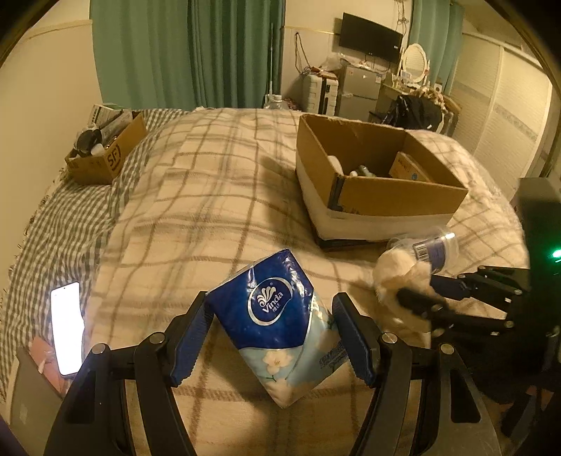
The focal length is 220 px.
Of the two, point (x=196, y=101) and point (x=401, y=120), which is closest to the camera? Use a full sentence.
Between point (x=196, y=101) and point (x=401, y=120), the one that comes first in depth is point (x=401, y=120).
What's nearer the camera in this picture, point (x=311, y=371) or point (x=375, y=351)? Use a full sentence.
Depth-wise, of point (x=311, y=371) and point (x=375, y=351), the nearer is point (x=375, y=351).
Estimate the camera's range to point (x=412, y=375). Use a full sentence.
Point (x=412, y=375) has a depth from the camera of 0.056 m.
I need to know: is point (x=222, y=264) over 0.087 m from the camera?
Yes
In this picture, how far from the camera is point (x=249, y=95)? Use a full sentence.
From where the picture was taken, point (x=249, y=95) is about 1.934 m away.
